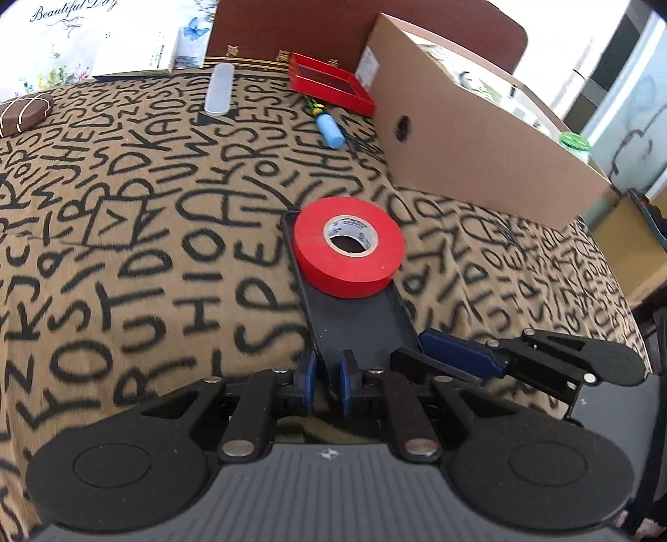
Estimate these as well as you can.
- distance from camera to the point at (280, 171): 25 centimetres
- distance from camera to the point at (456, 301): 22 centimetres
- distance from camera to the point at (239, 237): 20 centimetres
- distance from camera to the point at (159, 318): 15 centimetres
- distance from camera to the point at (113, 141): 22 centimetres
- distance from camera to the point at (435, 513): 4 centimetres
